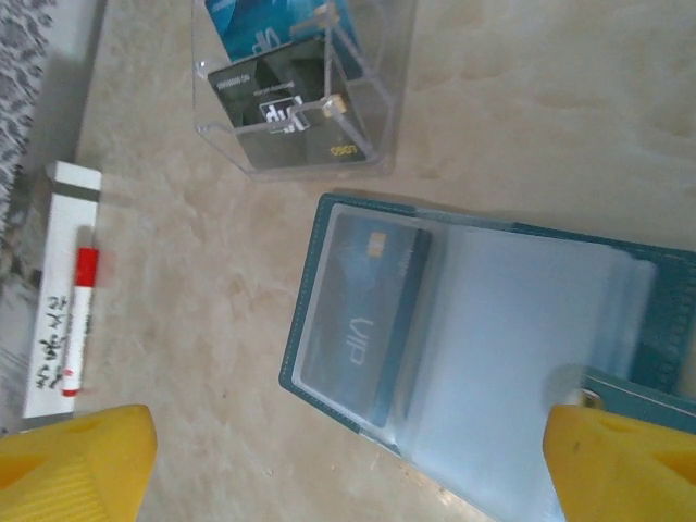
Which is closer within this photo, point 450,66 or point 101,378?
point 450,66

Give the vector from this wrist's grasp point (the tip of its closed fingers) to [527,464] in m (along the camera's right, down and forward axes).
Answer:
(0.058, 0.030, 0.046)

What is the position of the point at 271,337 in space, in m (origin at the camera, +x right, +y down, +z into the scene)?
(-0.044, 0.041, 0.243)

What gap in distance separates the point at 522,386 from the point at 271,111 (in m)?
0.168

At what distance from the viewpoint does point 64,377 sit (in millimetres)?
410

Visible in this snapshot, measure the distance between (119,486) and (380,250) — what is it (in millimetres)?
131

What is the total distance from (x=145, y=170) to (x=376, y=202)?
0.869ft

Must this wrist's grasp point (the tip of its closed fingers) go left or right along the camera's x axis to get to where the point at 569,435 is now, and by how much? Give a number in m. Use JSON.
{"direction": "right", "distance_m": 0.043}

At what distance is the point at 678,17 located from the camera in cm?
13.5

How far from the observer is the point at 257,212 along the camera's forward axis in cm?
26.4

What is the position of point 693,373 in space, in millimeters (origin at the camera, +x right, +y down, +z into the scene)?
(100, 31, 122)

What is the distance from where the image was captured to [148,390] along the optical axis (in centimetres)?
32.9

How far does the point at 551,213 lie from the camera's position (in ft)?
0.502

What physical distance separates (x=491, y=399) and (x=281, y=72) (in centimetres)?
16.3

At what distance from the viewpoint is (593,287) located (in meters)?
0.133

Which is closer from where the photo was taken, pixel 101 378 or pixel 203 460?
pixel 203 460

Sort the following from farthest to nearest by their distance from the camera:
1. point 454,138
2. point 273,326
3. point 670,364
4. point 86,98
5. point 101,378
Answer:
1. point 86,98
2. point 101,378
3. point 273,326
4. point 454,138
5. point 670,364

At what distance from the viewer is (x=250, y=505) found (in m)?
0.239

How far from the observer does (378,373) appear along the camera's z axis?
0.182 metres

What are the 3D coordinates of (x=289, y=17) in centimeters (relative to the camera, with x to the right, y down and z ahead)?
(-2.7, -11.2, 19.3)

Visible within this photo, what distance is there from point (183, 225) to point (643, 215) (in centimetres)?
28.6

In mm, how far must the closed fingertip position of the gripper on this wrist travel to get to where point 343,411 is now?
105

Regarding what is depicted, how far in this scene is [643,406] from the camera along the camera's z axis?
0.117 metres

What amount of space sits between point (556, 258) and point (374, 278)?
0.075 m

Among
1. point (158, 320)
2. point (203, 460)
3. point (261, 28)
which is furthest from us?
point (158, 320)

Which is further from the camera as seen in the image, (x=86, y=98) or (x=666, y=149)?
(x=86, y=98)

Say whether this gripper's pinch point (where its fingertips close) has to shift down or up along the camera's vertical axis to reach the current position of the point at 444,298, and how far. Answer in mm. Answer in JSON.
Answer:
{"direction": "up", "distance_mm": 23}
